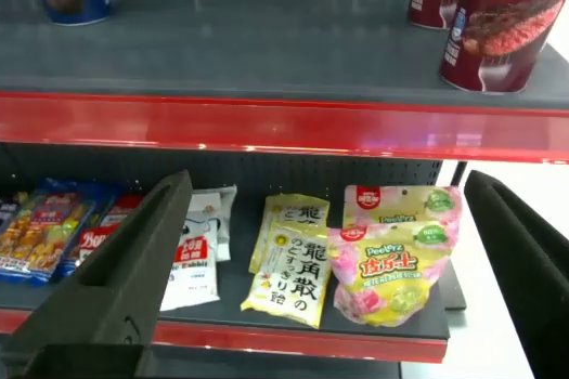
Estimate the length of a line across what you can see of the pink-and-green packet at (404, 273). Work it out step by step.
Actual size: about 15.5 cm
Endpoints: (337, 278), (442, 271)
Size in the image = sqrt((442 - 337)^2 + (278 - 271)^2) = 105 px
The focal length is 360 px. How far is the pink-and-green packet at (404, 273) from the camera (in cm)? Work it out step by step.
Depth = focal length * actual size / size in the image = 360 * 15.5 / 105 = 53.1 cm
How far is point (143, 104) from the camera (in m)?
0.28
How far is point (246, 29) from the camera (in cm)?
37.7
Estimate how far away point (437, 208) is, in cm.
51.2
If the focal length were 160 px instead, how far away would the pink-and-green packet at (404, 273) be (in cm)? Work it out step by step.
Depth = focal length * actual size / size in the image = 160 * 15.5 / 105 = 23.6 cm
